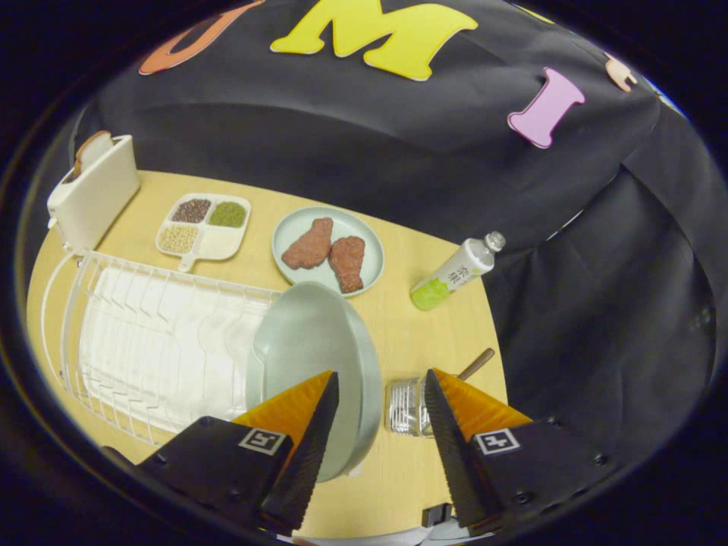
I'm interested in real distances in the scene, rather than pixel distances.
distance from pixel [365, 119] to pixel [249, 434]	56 centimeters.
depth to pixel [571, 283]	60 centimeters.
depth to pixel [222, 137]	39 centimeters.
